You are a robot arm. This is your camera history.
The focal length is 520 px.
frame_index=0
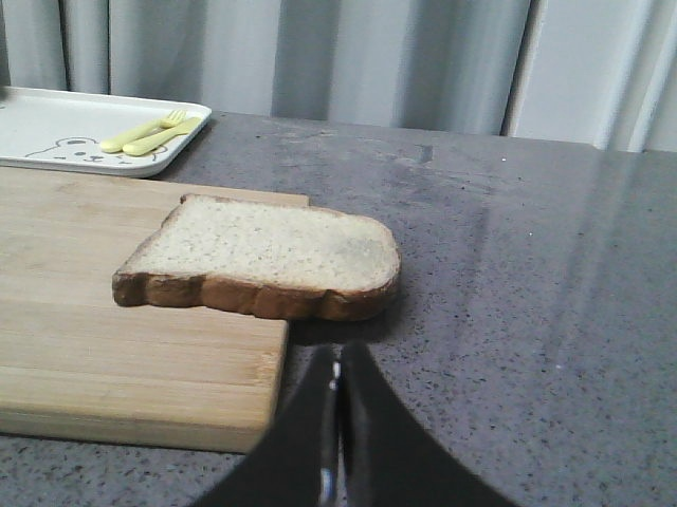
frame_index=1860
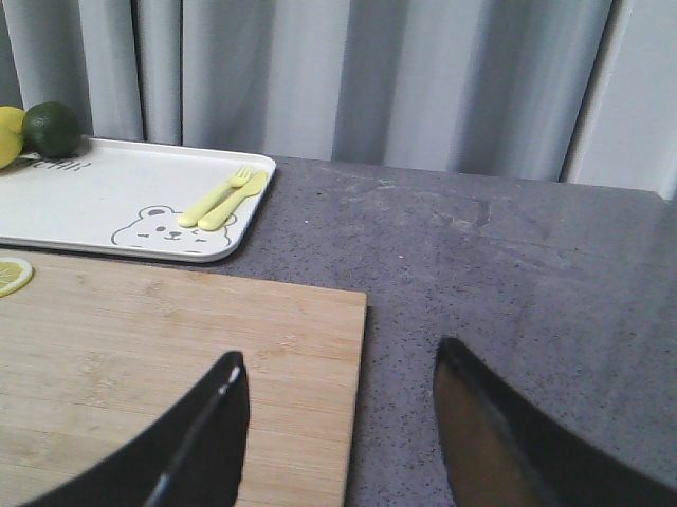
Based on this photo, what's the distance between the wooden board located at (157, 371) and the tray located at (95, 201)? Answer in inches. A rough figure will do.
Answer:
roughly 12 inches
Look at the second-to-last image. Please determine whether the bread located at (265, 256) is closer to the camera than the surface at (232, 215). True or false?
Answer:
True
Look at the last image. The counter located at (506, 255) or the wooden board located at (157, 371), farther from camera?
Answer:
The counter is the more distant one.
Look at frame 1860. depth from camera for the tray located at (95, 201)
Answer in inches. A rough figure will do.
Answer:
The camera is 23 inches from the tray located at (95, 201).
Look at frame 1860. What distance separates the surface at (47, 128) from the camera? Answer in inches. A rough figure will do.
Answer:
Roughly 25 inches.
